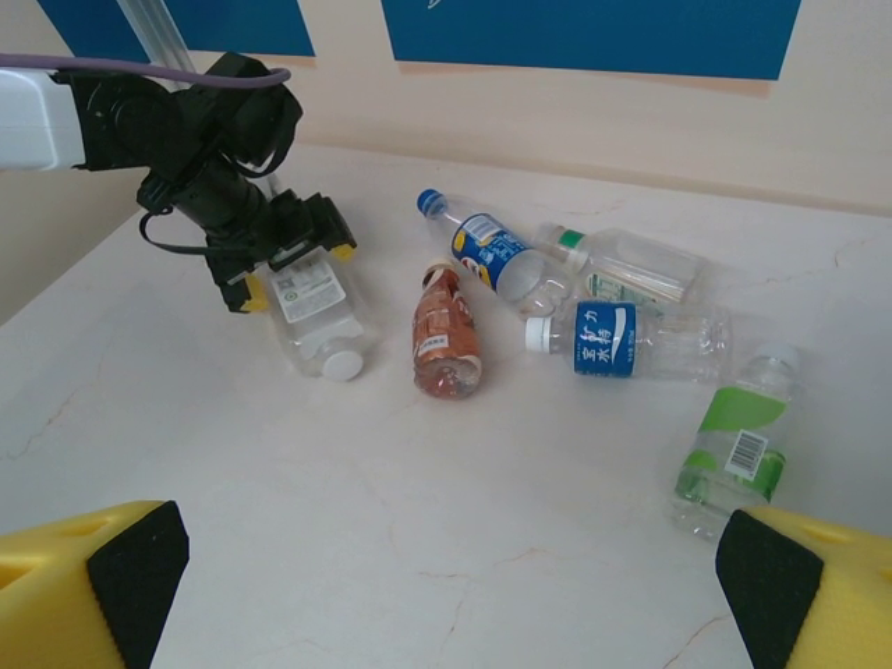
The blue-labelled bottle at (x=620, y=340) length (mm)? about 155 mm
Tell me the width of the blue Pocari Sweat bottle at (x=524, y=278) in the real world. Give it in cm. about 5.2 cm
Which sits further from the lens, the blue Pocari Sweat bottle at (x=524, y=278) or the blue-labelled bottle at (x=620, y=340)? the blue Pocari Sweat bottle
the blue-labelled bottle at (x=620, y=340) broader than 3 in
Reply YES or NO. NO
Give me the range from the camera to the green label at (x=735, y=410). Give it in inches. about 14.7 in
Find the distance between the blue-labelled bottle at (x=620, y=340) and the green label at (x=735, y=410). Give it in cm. about 9.4 cm
